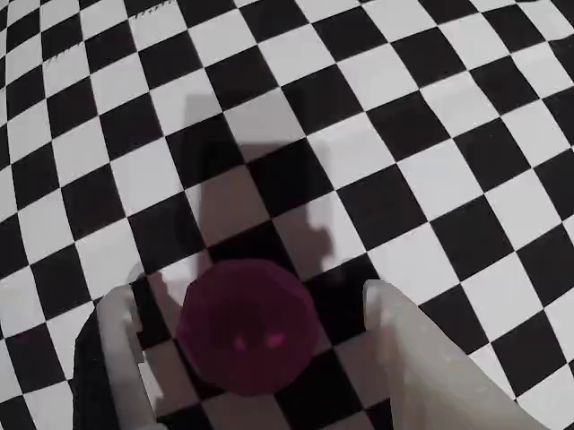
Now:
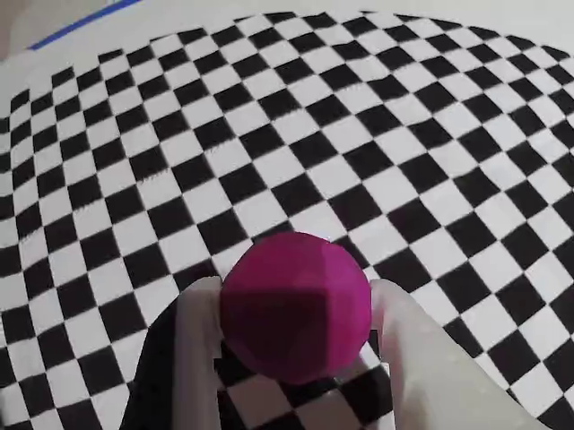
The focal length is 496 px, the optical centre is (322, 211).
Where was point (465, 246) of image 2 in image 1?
[568, 129]
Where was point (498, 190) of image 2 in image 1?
out of view
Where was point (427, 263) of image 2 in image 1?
[524, 144]
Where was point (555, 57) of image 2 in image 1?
out of view
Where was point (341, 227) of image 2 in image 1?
[410, 81]
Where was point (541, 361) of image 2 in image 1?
out of view
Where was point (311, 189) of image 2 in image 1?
[369, 27]
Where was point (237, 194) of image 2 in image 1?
[264, 28]
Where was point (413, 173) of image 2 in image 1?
[502, 25]
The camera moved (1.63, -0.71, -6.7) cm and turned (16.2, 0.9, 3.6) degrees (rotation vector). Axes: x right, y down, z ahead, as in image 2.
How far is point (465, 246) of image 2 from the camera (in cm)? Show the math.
Match in image 1: (568, 129)
Lens distortion: too large to triangulate
Depth by eye ≈ 22.1 cm
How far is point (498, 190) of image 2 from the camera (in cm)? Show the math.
Match in image 1: out of view, so can't triangulate
Depth by eye ≈ 23.8 cm
